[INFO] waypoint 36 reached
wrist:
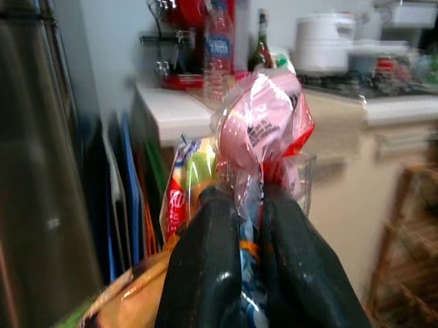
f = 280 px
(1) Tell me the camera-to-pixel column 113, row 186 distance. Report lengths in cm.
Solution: around 49.8 cm
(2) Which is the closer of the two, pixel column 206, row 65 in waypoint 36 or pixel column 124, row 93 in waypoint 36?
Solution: pixel column 206, row 65 in waypoint 36
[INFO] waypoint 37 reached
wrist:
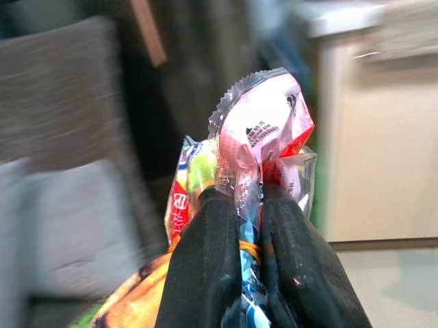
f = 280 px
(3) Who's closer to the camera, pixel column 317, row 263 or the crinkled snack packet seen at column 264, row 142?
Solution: pixel column 317, row 263
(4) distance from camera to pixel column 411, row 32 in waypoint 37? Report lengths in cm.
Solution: around 56.0 cm
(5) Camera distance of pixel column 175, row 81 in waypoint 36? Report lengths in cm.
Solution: around 79.2 cm
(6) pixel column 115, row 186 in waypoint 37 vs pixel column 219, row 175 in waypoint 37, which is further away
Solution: pixel column 115, row 186 in waypoint 37
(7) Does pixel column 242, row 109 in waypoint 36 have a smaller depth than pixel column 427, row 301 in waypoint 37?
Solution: yes
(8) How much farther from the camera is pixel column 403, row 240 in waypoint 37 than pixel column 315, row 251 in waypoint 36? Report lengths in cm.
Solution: 88.9 cm
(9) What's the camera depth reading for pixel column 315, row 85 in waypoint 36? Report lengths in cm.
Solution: around 83.7 cm
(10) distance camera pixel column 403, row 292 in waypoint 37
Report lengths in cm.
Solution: around 83.9 cm
